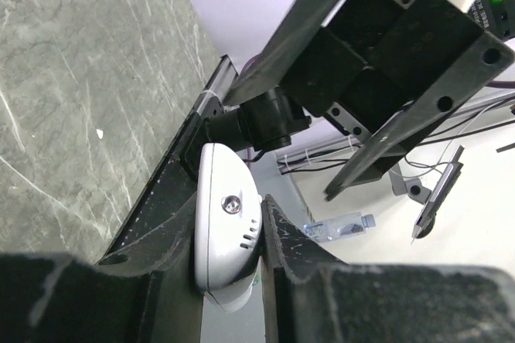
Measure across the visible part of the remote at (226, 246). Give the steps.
Real span ≈ 5.0 cm
Edges: (224, 310), (231, 149)
Span in the image = sqrt((231 - 224)^2 + (310 - 149)^2) = 161 px
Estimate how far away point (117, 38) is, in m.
0.390
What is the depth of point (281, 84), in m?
0.229
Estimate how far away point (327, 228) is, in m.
0.865
